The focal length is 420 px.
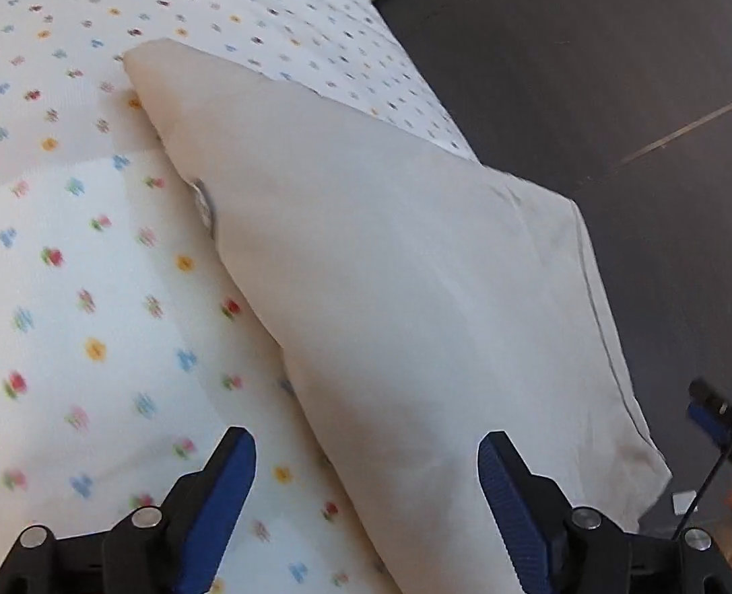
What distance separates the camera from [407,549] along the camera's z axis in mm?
127

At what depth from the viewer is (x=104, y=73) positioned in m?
0.145

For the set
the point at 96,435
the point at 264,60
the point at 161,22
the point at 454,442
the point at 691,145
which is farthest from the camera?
the point at 691,145

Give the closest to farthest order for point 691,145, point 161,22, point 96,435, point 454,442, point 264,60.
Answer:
point 96,435 < point 454,442 < point 161,22 < point 264,60 < point 691,145

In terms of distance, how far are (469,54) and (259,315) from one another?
1.179m

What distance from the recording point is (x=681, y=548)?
0.056m

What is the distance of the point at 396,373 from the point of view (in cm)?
13.3

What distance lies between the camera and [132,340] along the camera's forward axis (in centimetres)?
12.3

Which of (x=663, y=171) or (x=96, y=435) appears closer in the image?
(x=96, y=435)

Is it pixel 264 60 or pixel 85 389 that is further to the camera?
pixel 264 60

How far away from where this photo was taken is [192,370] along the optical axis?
13.4cm

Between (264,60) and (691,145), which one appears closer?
(264,60)

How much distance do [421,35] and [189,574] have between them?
1360 millimetres

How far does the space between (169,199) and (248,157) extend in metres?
0.042

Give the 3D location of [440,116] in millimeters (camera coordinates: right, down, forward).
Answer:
(62, -152, 321)

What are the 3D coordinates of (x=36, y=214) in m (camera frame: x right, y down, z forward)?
(-0.116, -0.032, 0.111)

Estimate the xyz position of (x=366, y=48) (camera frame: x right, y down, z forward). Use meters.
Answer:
(0.001, -0.202, 0.292)

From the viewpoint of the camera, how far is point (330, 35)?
267 mm

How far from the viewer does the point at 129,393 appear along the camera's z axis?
11.6 cm

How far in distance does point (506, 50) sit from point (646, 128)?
0.428 m

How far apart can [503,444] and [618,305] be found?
1.052 metres

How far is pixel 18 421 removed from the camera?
8.7 cm

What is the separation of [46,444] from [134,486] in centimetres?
3.1
